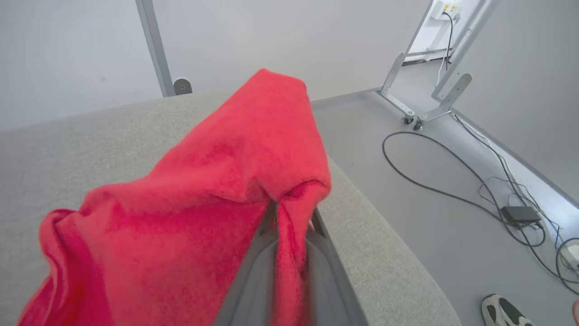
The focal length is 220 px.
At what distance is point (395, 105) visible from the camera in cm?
99.3

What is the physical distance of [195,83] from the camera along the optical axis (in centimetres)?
53.4

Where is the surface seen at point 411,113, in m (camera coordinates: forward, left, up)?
(0.957, -0.525, 0.211)

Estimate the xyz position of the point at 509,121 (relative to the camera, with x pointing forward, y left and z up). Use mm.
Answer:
(819, -831, 156)

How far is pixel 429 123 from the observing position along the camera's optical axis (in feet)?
3.290

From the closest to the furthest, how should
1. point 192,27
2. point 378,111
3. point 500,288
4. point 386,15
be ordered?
point 192,27, point 500,288, point 386,15, point 378,111

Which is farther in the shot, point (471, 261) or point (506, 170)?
point (506, 170)

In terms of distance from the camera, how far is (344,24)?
646mm

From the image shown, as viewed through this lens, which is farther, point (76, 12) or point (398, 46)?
point (398, 46)

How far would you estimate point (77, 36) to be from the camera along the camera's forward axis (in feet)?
1.190

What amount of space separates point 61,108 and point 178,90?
223 mm

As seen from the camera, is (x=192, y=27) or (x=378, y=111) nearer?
(x=192, y=27)

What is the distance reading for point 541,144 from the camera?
0.756m

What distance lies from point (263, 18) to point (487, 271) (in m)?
0.877

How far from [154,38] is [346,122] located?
0.715 meters

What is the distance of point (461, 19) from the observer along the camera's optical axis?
52.43 inches

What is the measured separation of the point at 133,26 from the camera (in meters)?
0.397

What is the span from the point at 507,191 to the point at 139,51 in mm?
1181

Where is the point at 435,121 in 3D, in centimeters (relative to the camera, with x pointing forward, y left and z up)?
(101.7, -67.2, 18.9)

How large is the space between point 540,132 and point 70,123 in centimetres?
126.8

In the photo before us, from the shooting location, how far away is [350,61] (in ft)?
2.517

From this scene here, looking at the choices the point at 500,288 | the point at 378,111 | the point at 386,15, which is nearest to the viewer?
the point at 500,288

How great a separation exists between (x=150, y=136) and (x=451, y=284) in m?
0.745
